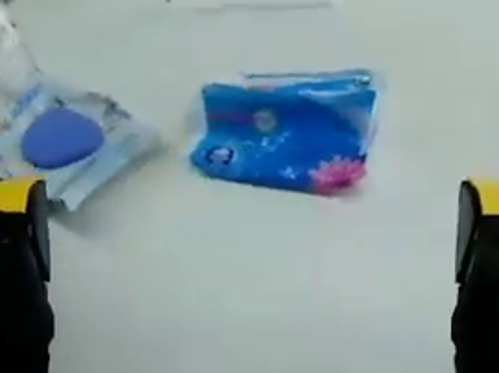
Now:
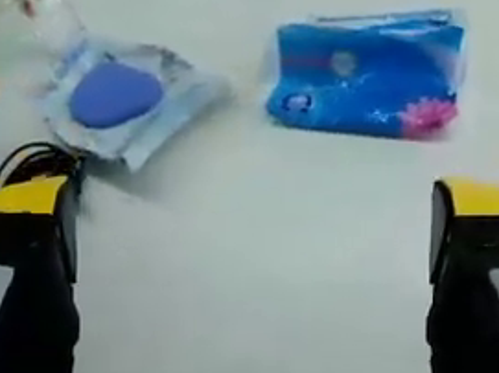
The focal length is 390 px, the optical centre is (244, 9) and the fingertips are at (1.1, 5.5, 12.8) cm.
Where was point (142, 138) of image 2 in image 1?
[80, 181]
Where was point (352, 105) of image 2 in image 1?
[270, 162]
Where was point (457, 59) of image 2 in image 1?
[369, 121]
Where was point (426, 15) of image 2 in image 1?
[350, 75]
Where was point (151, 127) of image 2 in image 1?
[89, 172]
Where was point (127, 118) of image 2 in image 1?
[71, 161]
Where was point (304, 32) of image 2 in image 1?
[228, 91]
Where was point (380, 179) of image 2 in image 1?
[295, 229]
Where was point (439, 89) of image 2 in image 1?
[351, 148]
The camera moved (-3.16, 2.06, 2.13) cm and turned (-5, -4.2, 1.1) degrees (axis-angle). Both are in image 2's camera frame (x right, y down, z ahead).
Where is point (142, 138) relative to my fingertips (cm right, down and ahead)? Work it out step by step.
In image 1: (80, 181)
Lens distortion: too large to triangulate
Depth ≈ 23.9 cm
Right of the camera ≈ -6.7 cm
Down from the camera ≈ 8.5 cm
Offset = (right, down, depth) − fingertips = (-6.7, 8.5, 23.9) − (1.1, 5.5, 12.8) = (-7.8, 3.0, 11.1) cm
Is that point where the fingertips would close? no
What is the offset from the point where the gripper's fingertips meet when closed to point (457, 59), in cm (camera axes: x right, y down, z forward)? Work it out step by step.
In image 1: (369, 121)
Lens distortion: too large to triangulate
Depth ≈ 21.6 cm
Right of the camera ≈ 13.3 cm
Down from the camera ≈ 3.2 cm
Offset = (right, down, depth) − fingertips = (13.3, 3.2, 21.6) − (1.1, 5.5, 12.8) = (12.2, -2.3, 8.8) cm
Is that point where the fingertips would close? no
